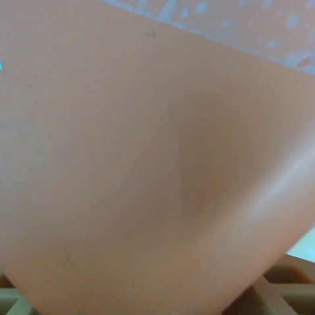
distance camera to the spot at (178, 288) ... 51 mm
point-to-point distance the spot at (179, 26)–the paper at pixel (147, 158) ... 22 mm
depth at the paper at pixel (147, 158) ... 44 mm
camera range to the spot at (21, 116) ... 46 mm
